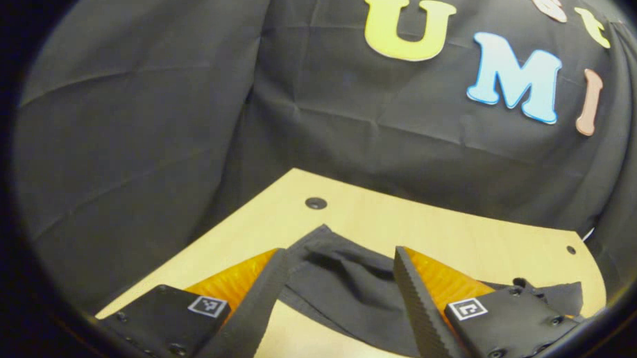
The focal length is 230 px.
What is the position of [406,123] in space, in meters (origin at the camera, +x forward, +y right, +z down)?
(0.743, 0.323, -0.227)

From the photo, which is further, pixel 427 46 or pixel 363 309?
pixel 427 46

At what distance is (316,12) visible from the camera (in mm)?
713

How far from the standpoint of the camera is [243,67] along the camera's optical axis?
962 millimetres

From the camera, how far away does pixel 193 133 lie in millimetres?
894

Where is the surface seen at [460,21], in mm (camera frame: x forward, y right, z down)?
(465, 485, -619)

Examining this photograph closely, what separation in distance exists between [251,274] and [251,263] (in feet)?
0.042

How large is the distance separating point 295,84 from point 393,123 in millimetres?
490

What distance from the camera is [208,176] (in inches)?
43.76

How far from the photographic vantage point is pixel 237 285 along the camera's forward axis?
0.096 metres

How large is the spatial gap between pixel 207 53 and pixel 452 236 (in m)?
1.171

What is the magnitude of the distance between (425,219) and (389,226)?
5.17 inches

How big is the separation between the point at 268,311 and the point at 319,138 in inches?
36.19

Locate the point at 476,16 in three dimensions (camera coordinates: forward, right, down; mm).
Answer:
(419, 542, -638)

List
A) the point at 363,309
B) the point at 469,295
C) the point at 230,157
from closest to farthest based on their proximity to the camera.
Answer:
the point at 469,295, the point at 363,309, the point at 230,157

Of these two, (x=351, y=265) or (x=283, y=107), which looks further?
(x=283, y=107)

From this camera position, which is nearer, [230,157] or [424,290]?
[424,290]

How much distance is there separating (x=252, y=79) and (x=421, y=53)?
34.34 inches

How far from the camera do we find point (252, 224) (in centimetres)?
48.6

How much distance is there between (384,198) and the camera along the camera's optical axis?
2.196 ft

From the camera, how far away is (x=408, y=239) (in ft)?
1.624

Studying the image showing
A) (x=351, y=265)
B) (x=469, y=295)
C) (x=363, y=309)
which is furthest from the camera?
(x=351, y=265)

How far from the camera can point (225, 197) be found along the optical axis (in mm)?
1328
